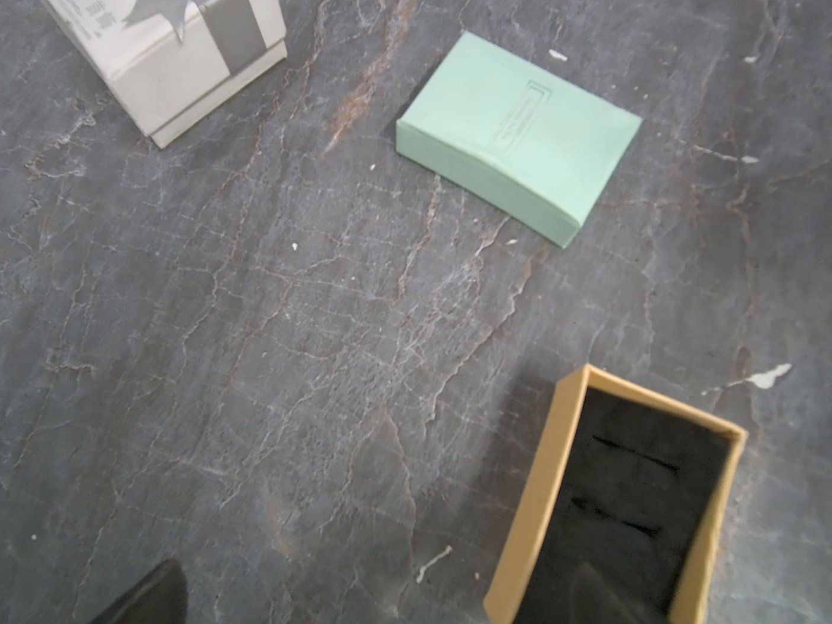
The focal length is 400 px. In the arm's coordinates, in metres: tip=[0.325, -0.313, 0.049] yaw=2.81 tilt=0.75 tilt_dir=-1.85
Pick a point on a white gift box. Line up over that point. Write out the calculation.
White gift box: at (184, 68)
Spot straight below the gripper: (387, 540)
Gap right in the picture ≈ -0.080 m
Gap up in the picture ≈ 0.167 m
Picture right, in the arm's axes = (cos(yaw), sin(yaw)) = (cos(2.81), sin(2.81)) = (-0.946, 0.326)
Picture up, in the arm's axes = (-sin(yaw), cos(yaw)) = (-0.326, -0.946)
Move = gap right × picture right + gap up × picture up = -0.080 × (-0.946, 0.326) + 0.167 × (-0.326, -0.946) = (0.021, -0.184) m
New position = tip + move = (0.325, -0.313) + (0.021, -0.184) = (0.346, -0.497) m
Distance to move = √(0.021² + (-0.184)²) = 0.185 m
Lined up before moving (within 0.02 m)? 0.185 ≥ 0.02, so no
